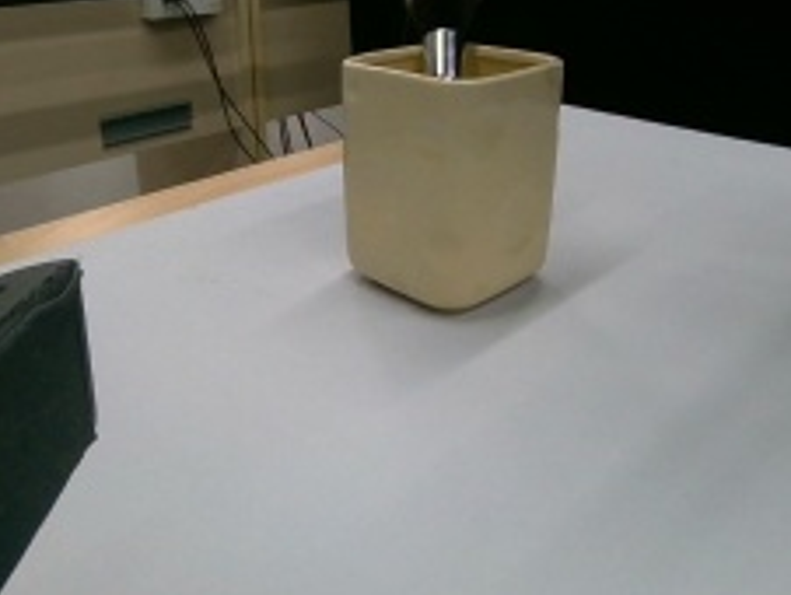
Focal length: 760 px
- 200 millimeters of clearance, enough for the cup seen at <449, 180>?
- yes
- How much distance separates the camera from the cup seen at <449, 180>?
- ~321 millimeters
